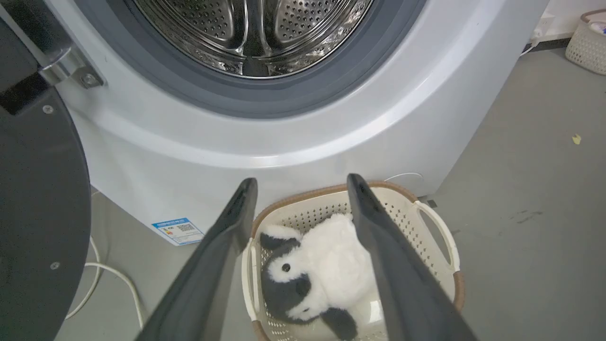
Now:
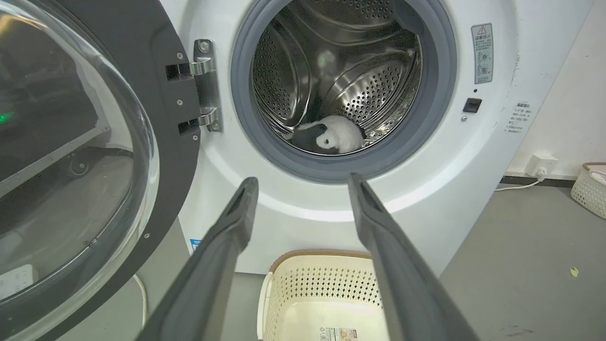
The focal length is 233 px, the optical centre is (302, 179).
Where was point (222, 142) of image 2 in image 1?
[115, 98]
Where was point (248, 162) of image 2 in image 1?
[170, 116]
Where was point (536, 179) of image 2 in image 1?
[530, 45]
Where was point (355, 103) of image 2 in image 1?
out of view
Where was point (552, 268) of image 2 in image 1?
[553, 143]
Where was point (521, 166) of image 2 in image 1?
hidden
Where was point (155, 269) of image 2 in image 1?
[134, 259]
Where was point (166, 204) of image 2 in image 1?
[66, 216]
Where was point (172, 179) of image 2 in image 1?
[52, 182]
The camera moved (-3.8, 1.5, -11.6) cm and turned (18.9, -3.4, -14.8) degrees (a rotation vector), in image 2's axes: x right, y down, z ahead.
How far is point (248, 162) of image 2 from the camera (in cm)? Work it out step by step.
Match in image 1: (170, 116)
Lens distortion: small
With the camera's turn undone = (170, 116) rotated by (-18.9, 3.4, 14.8) degrees = (203, 167)
Parallax in x = 203 - 248 = -45 px
Pixels from centre = 203 - 302 = -99 px
Depth = (focal length * move right - pixels from centre * move ahead) / parallax = (233 * (-3.8) - (-99) * (-11.6)) / (-45) = (-885.4 - 1148.4) / (-45) = -2033.8 / (-45) = 45.2 cm
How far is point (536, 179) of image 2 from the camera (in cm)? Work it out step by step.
Match in image 1: (530, 45)
Lens distortion: too large to triangulate
Depth by eye ~ 100.0 cm
